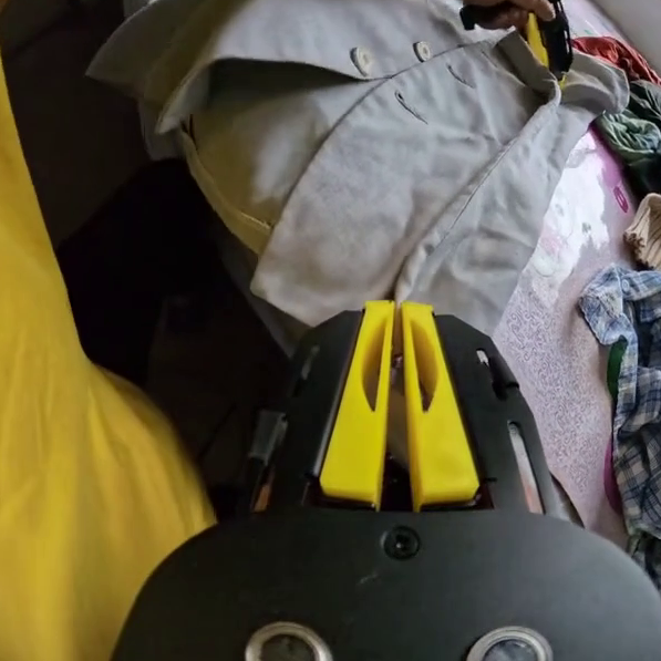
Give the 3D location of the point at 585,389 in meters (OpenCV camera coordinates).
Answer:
(0.237, 0.063, 0.226)

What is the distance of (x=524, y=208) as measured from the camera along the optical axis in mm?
200

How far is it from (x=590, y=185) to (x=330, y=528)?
444 mm

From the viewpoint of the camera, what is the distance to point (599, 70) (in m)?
0.226

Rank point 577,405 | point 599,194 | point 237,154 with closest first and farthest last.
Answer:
point 237,154, point 577,405, point 599,194

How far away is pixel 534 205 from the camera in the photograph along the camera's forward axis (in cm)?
20.5

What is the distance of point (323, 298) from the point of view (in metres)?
0.184

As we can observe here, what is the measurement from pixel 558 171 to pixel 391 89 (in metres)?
0.196

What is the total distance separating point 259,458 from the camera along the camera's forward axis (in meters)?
0.069

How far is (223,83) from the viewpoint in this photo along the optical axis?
0.174 metres

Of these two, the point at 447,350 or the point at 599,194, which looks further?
the point at 599,194

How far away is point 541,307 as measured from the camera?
215mm

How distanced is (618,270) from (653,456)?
0.218 m

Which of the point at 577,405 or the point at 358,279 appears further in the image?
the point at 577,405

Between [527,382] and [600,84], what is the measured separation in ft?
1.473

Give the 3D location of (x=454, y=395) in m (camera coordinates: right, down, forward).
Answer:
(0.032, 0.018, 0.077)

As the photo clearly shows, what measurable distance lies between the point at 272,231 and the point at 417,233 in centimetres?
9.1

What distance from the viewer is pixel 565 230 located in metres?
0.241

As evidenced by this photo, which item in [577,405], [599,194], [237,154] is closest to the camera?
[237,154]

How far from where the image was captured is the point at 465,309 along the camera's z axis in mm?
182

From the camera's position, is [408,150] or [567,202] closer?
[408,150]

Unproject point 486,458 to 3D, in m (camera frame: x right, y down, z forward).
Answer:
(0.033, 0.030, 0.061)

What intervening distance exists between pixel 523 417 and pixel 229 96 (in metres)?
0.246
